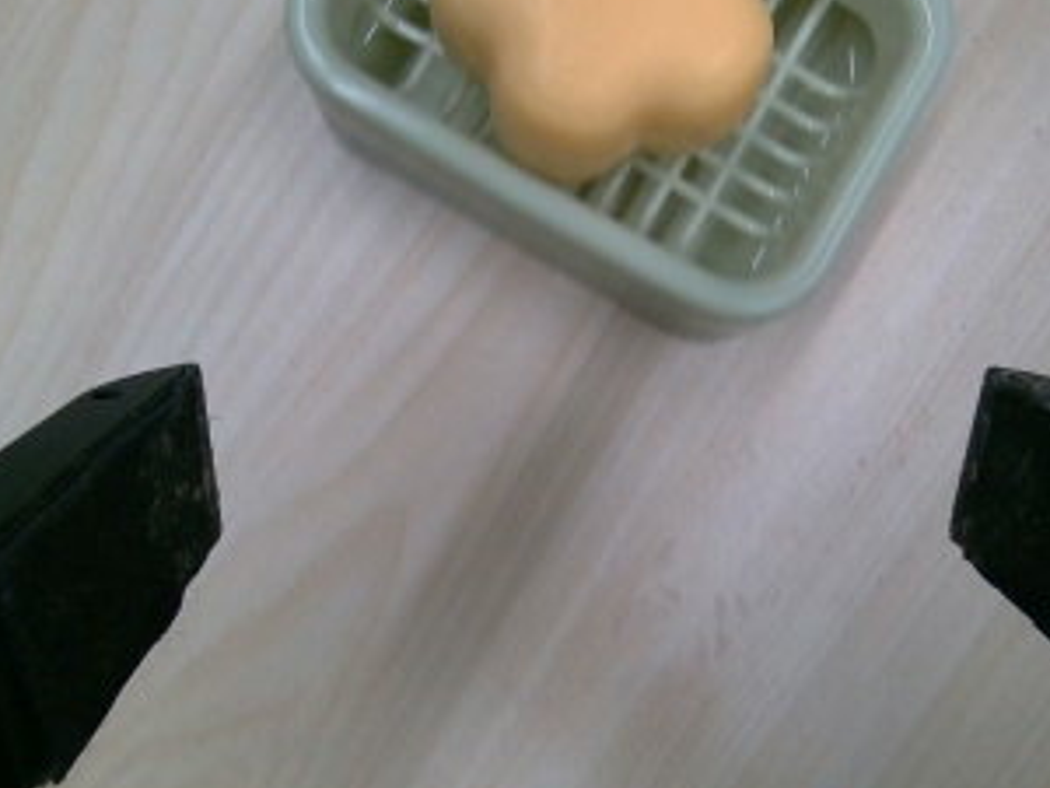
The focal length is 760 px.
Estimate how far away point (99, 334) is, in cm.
18.1
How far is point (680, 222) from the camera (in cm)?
17.3
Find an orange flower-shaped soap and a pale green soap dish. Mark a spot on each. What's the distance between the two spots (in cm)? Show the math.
Orange flower-shaped soap: pixel (617, 57), depth ≈ 13.4 cm
Pale green soap dish: pixel (705, 232), depth ≈ 17.2 cm
Gap in the image plane ≈ 3.3 cm
Depth gap = 17.2 - 13.4 = 3.8 cm
Total distance = √(gap in the image plane² + depth gap²) = √(3.3² + 3.8²) = 5.0 cm
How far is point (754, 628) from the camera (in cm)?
18.1
